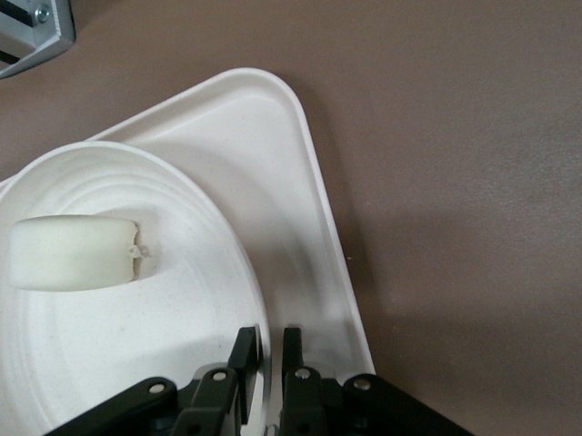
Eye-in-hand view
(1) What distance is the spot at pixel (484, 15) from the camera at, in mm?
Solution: Approximately 141 millimetres
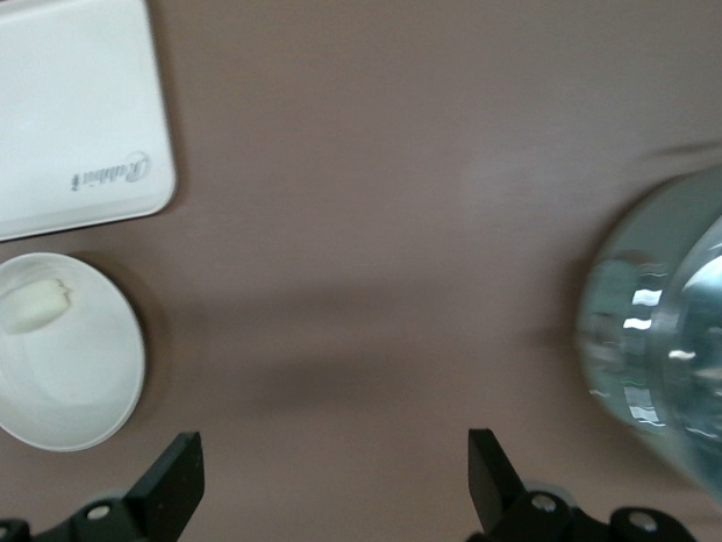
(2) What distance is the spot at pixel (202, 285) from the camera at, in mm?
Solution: Approximately 433 millimetres
